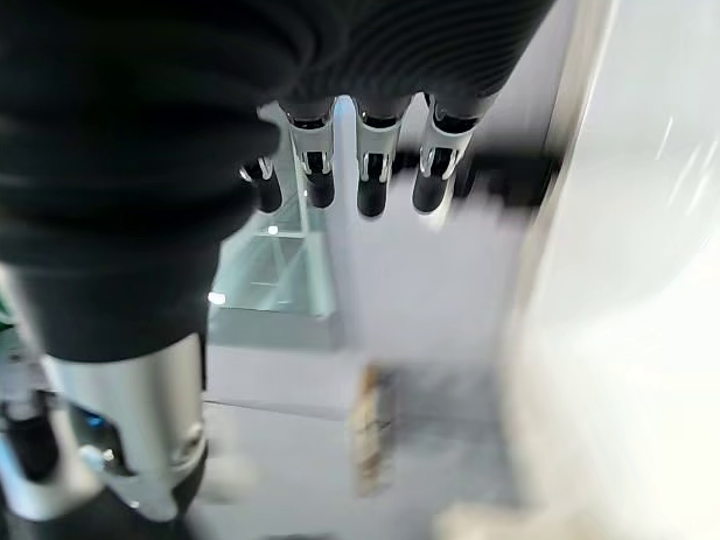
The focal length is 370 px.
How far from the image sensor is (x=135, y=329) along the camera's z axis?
0.276ft

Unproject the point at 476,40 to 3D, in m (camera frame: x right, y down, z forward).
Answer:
(0.021, -0.041, 0.069)

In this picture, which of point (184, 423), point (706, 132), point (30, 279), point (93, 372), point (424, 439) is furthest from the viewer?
point (424, 439)

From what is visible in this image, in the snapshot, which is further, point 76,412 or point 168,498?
point 168,498

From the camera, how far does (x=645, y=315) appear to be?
38.5 cm

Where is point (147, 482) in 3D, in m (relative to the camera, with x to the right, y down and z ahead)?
(-0.082, 0.082, 0.136)

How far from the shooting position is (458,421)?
0.787 metres

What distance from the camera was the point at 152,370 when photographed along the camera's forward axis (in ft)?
0.313

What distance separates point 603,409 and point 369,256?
393 millimetres

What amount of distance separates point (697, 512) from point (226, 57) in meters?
0.345

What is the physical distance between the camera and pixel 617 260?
397 millimetres

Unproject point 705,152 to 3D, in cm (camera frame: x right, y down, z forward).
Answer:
(29.1, -9.9, 32.5)

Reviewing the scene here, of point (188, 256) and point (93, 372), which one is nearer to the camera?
point (188, 256)

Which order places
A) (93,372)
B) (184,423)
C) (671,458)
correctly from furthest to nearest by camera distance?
(671,458), (184,423), (93,372)

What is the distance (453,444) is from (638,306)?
0.566 metres

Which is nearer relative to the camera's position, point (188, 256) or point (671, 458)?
point (188, 256)

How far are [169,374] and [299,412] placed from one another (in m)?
0.875

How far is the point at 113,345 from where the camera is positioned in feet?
0.282

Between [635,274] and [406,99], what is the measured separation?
1.250 ft

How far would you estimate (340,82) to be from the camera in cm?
7.8

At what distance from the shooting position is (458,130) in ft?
0.419

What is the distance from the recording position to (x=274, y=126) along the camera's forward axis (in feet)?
0.238

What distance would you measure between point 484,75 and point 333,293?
62.9cm
